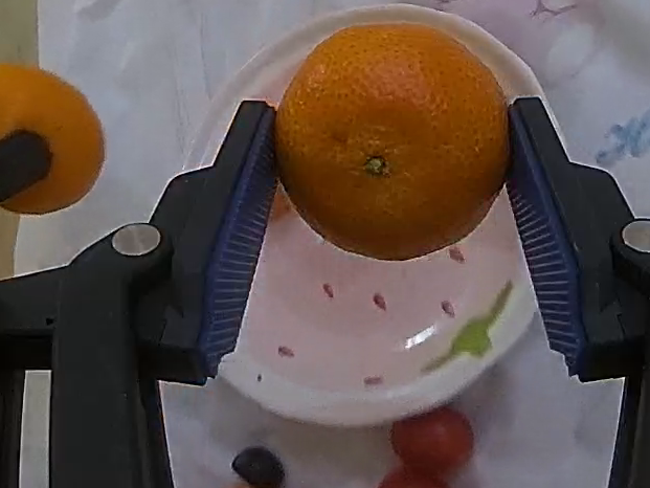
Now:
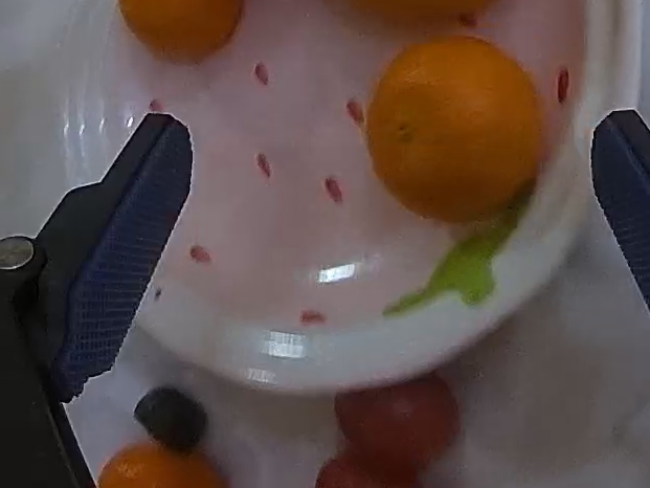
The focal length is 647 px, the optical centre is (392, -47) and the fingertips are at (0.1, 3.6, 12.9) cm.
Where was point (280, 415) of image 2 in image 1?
[343, 457]
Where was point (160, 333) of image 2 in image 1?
[256, 396]
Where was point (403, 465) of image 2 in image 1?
[437, 475]
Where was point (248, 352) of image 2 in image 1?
[323, 404]
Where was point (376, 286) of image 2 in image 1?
[414, 356]
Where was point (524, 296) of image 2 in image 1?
[507, 348]
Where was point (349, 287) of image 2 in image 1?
[395, 359]
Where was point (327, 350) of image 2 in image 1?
[385, 396]
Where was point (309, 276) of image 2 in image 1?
[366, 356]
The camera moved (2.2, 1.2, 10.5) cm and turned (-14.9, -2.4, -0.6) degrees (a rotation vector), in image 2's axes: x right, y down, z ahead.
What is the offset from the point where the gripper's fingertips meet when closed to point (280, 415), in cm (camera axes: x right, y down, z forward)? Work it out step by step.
Same point in image 1: (343, 457)
Lens distortion: too large to triangulate
Depth by eye ≈ 15.9 cm
Right of the camera ≈ -3.4 cm
Down from the camera ≈ 14.1 cm
From the fingertips = (right, down, depth) - fingertips = (-3.4, 14.1, 15.9) - (0.1, 3.6, 12.9) = (-3.5, 10.5, 3.0) cm
Would the fingertips close on that exact spot? no
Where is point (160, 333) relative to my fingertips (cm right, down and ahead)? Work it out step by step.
Same point in image 1: (256, 396)
Lens distortion: too large to triangulate
Depth by eye ≈ 15.7 cm
Right of the camera ≈ -6.8 cm
Down from the camera ≈ 11.1 cm
From the fingertips = (right, down, depth) - fingertips = (-6.8, 11.1, 15.7) - (0.1, 3.6, 12.9) = (-6.9, 7.5, 2.8) cm
Would the fingertips close on that exact spot? no
